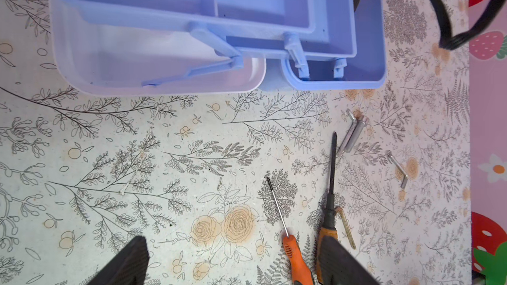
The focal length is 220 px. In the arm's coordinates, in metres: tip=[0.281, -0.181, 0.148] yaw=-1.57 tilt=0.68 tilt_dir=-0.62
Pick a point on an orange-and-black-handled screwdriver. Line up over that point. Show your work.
Orange-and-black-handled screwdriver: pixel (301, 273)
Spot straight below the gripper: (171, 186)
Gap right in the picture ≈ 0.153 m
Gap up in the picture ≈ -0.107 m
Picture right, in the arm's axes = (cos(yaw), sin(yaw)) = (cos(-1.57), sin(-1.57)) = (0.001, -1.000)
Picture up, in the arm's axes = (-sin(yaw), cos(yaw)) = (1.000, 0.001)
Move = gap right × picture right + gap up × picture up = 0.153 × (0.001, -1.000) + (-0.107) × (1.000, 0.001) = (-0.107, -0.153) m
Target = tip + move = (0.281, -0.181) + (-0.107, -0.153) = (0.174, -0.334) m
Length of the move = √((-0.107)² + (-0.153)²) = 0.187 m
Lined up before moving (within 0.02 m)? 0.187 ≥ 0.02, so no
